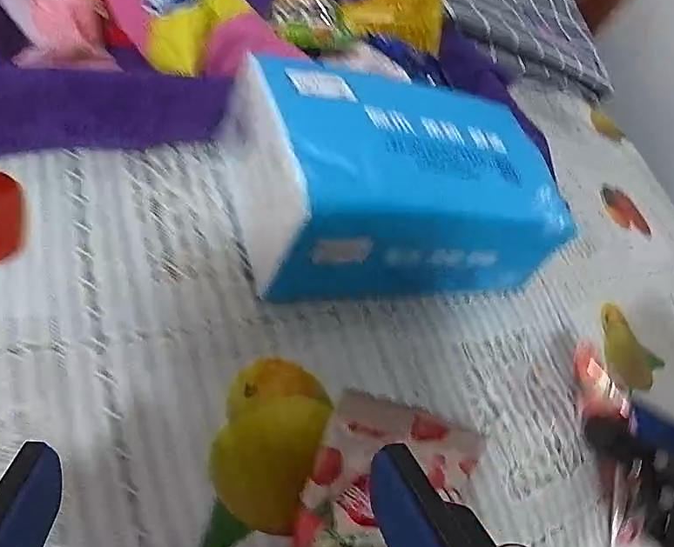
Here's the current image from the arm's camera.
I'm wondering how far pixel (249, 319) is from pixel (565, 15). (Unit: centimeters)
about 57.9 cm
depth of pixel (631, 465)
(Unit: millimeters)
about 206 mm
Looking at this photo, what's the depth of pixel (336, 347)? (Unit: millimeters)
about 212 mm
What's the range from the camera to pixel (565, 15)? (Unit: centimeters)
about 55.4 cm
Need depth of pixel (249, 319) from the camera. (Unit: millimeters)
about 202 mm
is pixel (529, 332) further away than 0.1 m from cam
yes
